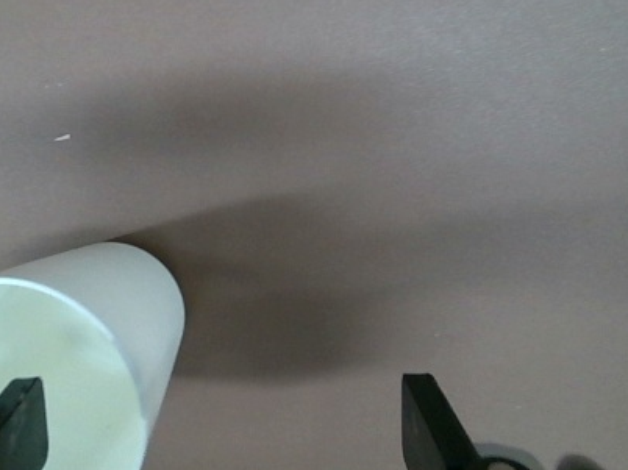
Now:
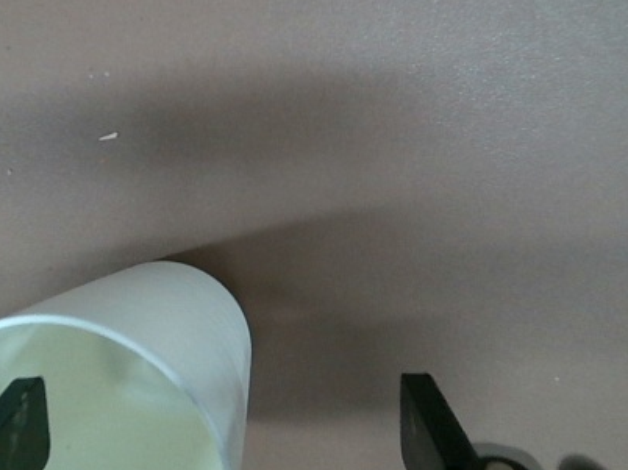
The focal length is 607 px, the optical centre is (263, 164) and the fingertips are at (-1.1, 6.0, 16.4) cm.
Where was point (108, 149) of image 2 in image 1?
[63, 148]
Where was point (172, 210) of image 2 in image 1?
[120, 198]
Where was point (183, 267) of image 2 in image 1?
[129, 246]
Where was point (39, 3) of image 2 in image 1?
[2, 24]
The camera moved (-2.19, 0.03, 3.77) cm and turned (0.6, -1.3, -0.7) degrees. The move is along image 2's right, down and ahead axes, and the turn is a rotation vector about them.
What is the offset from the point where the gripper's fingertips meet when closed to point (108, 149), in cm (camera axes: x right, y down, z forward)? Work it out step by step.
Match in image 1: (63, 148)
Lens distortion: small
Corrected for the turn = (63, 148) rotated by (-0.6, 1.3, 0.7) degrees = (78, 152)
Shift in x = 78 − 108 = -30 px
Pixels from centre = 78 − 263 = -185 px
Depth = (focal length × move right − pixels from centre × move ahead) ÷ shift = (607 × (-2.19) − (-185) × 3.77) ÷ (-30) = (-1329.33 − (-697.45)) ÷ (-30) = -631.88 ÷ (-30) = 21.1 cm
Right of the camera = (x − centre x) × depth ÷ focal length = (108 − 263) × 21.1 ÷ 607 = -5.4 cm
Down from the camera = (y − centre y) × depth ÷ focal length = (149 − 164) × 21.1 ÷ 607 = -0.5 cm
Offset = (right, down, depth) − fingertips = (-5.4, -0.5, 21.1) − (-1.1, 6.0, 16.4) = (-4.3, -6.5, 4.7) cm
Is that point where the fingertips would close? no
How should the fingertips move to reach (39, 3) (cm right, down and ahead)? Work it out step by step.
Match in image 1: (2, 24)
Lens distortion: small
Corrected for the turn = (2, 24) rotated by (-0.6, 1.3, 0.7) degrees = (20, 29)
Shift in y = 29 − 3 = 26 px
Pixels from centre = 29 − 164 = -135 px
Depth = (focal length × move down − pixels from centre × move ahead) ÷ shift = (607 × 0.03 − (-135) × 3.77) ÷ 26 = (18.21 − (-508.95)) ÷ 26 = 527.16 ÷ 26 = 20.3 cm
Right of the camera = (x − centre x) × depth ÷ focal length = (39 − 263) × 20.3 ÷ 607 = -7.5 cm
Down from the camera = (y − centre y) × depth ÷ focal length = (3 − 164) × 20.3 ÷ 607 = -5.4 cm
Offset = (right, down, depth) − fingertips = (-7.5, -5.4, 20.3) − (-1.1, 6.0, 16.4) = (-6.4, -11.4, 3.9) cm
Is that point where the fingertips would close? no
